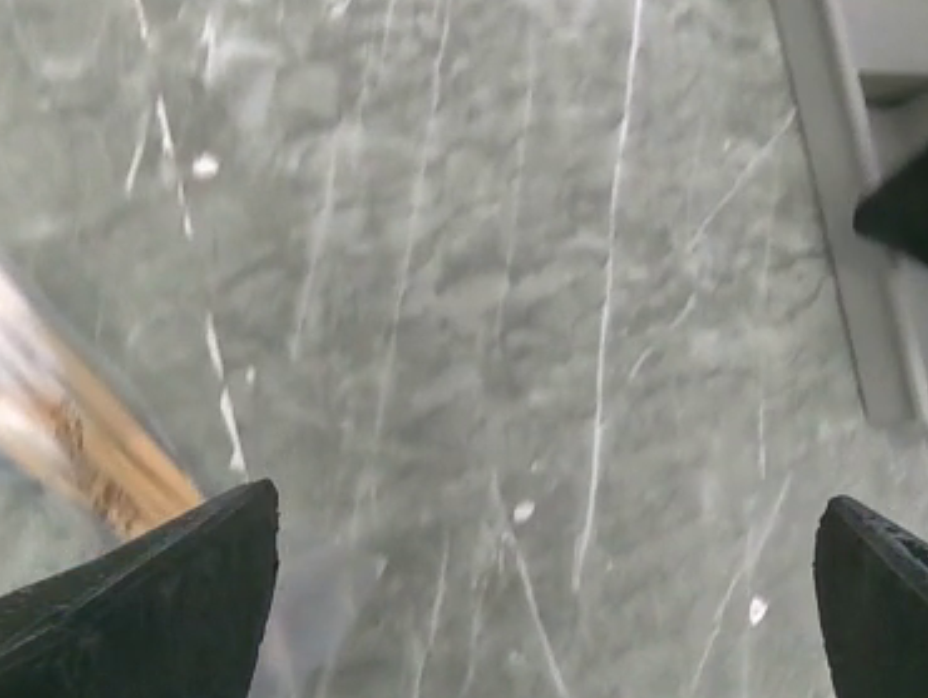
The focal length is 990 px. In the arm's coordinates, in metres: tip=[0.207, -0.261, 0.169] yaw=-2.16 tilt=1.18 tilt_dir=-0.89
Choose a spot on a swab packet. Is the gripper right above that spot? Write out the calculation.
Swab packet: pixel (48, 415)
Spot straight below the gripper: (249, 547)
Error right in the picture ≈ -0.056 m
Error up in the picture ≈ 0.028 m
Picture right, in the arm's axes = (cos(yaw), sin(yaw)) = (cos(-2.16), sin(-2.16)) = (-0.556, -0.831)
Picture up, in the arm's axes = (-sin(yaw), cos(yaw)) = (0.831, -0.556)
Move = error right × picture right + error up × picture up = -0.056 × (-0.556, -0.831) + 0.028 × (0.831, -0.556) = (0.054, 0.031) m
New position = tip + move = (0.207, -0.261) + (0.054, 0.031) = (0.261, -0.230) m
Distance to move = √(0.054² + 0.031²) = 0.062 m
Lined up (within 0.02 m)? 0.062 ≥ 0.02, so no
